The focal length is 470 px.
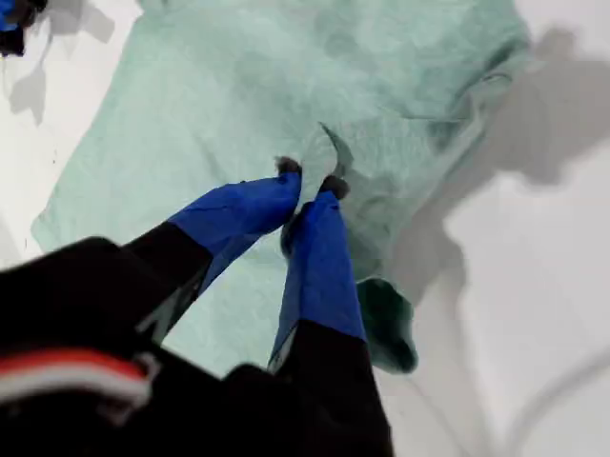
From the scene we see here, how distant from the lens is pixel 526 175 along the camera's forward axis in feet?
0.577
